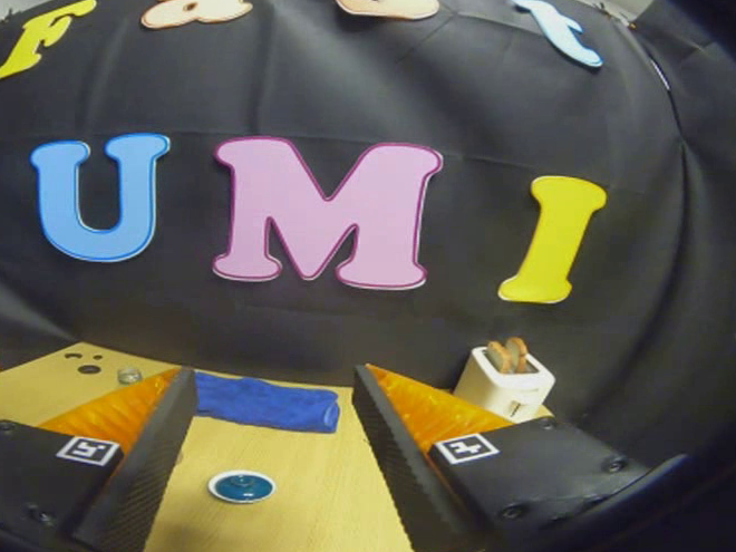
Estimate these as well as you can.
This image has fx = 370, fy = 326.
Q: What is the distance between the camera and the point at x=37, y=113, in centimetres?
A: 50.0 cm
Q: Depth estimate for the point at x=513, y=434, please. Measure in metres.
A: 0.087 m
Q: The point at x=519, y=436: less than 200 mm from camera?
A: yes
